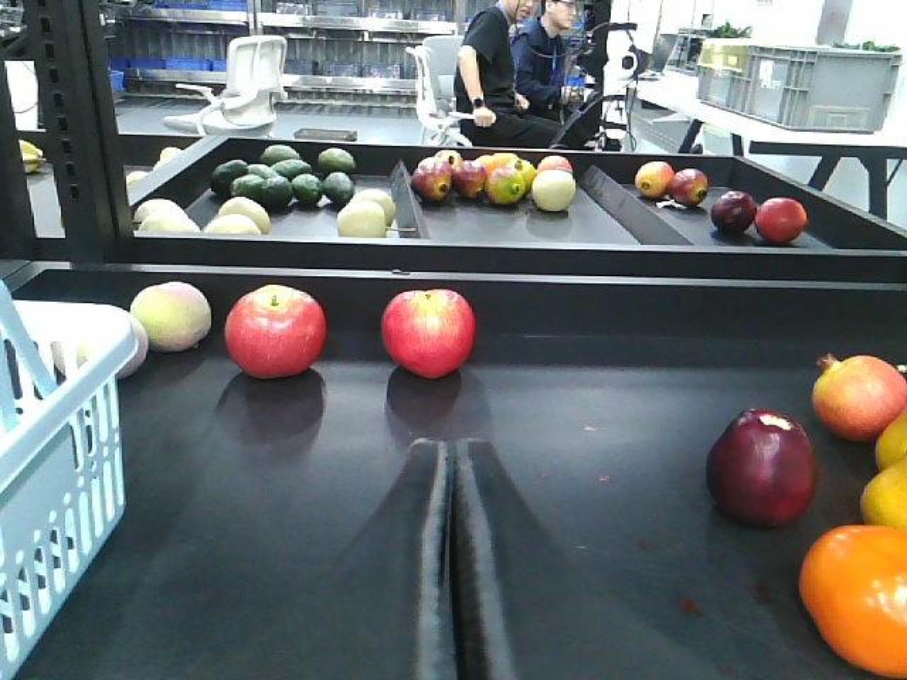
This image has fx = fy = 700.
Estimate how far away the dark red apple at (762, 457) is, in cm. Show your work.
True size ≈ 8.5 cm
Endpoints: (762, 410), (762, 526)
Apparent size = 526 - 410 = 116 px
Distance from the camera = focal length * true size / apparent size = 700 * 8.5 / 116 = 51.3 cm
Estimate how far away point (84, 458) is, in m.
0.435
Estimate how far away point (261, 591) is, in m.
0.460
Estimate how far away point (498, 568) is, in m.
0.079
